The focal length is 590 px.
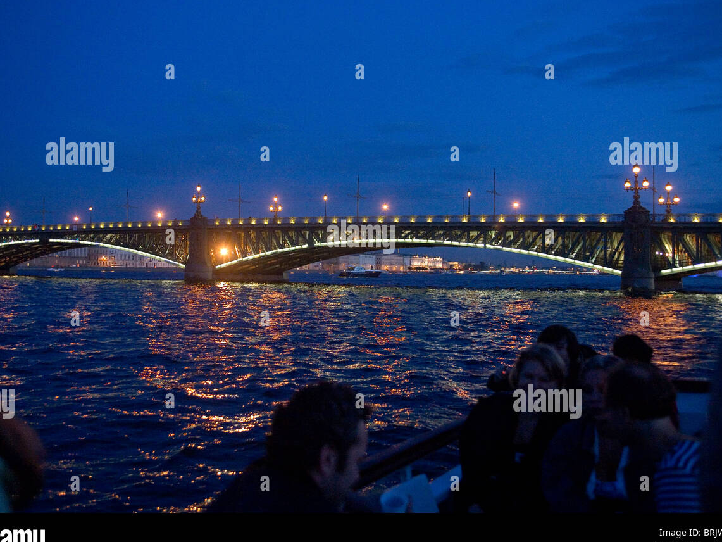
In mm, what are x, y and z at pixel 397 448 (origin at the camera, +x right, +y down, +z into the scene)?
(264, 1298, 4319)

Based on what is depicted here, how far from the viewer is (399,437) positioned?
1072 centimetres

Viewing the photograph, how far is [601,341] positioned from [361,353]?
10.1 meters

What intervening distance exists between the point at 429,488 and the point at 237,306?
3866cm

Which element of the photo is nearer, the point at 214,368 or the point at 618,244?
the point at 214,368

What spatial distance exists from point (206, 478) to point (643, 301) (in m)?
47.4

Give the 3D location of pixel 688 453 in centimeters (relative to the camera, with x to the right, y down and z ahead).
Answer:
(155, 87, 280)

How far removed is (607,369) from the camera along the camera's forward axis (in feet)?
13.3

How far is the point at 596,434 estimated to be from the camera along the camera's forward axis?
3.46 meters

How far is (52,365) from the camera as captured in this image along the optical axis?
17939 mm

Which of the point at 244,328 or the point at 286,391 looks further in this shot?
the point at 244,328

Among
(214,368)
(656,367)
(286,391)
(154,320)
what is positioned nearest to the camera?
(656,367)

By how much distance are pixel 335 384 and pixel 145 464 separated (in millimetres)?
7893

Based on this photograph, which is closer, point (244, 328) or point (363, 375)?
point (363, 375)

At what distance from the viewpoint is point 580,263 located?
57539 mm

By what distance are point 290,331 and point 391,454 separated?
2330cm

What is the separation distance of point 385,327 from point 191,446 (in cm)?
2007

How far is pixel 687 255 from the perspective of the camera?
56.0 meters

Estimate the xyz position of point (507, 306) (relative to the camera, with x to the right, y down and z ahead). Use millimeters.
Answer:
(11005, 2694, 44402)

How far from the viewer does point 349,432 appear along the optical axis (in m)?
2.46

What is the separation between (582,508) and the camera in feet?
11.4

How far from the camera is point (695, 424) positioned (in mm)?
4953

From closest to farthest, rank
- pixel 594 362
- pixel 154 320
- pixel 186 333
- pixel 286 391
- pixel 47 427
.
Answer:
1. pixel 594 362
2. pixel 47 427
3. pixel 286 391
4. pixel 186 333
5. pixel 154 320
